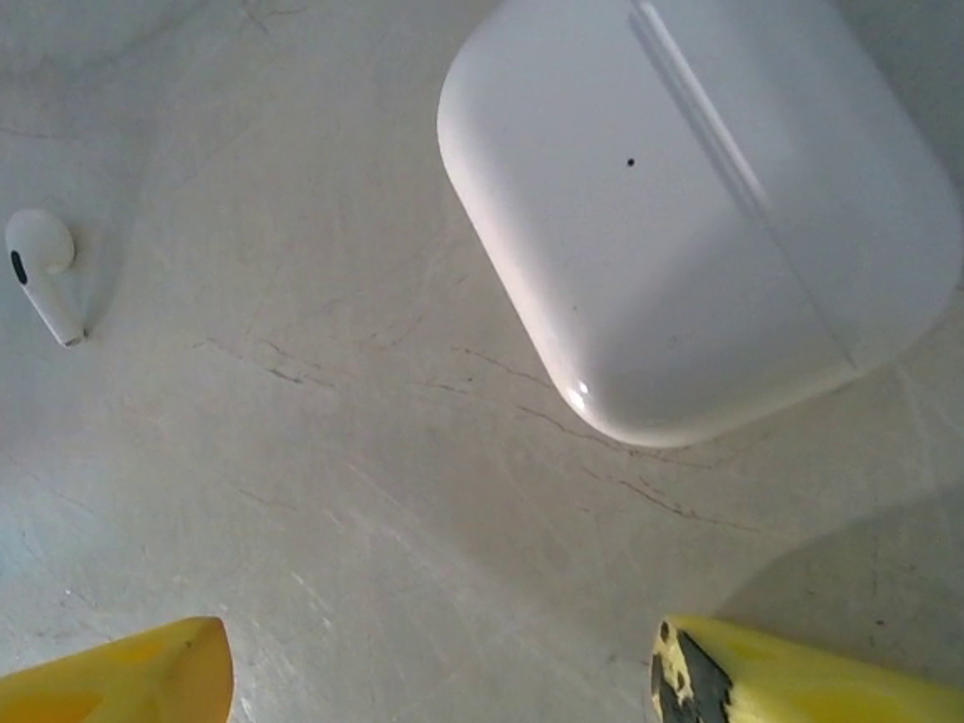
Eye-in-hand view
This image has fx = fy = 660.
Should the gripper be moved down or up in the picture so that it moves away from the white charging case at [713, 210]? Answer in JSON.
Answer: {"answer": "down"}
Do the jaws appear to the right of the white charging case at [713, 210]? Answer in JSON.
Answer: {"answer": false}
In which horizontal direction in the image should the gripper be moved to increase its clearance from the white earbud? Answer in JSON.
Answer: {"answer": "right"}
Against the white earbud, is the white charging case at [713, 210] nearer to or farther from the camera? Reply closer or farther. Answer in JSON.
Answer: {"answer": "closer"}
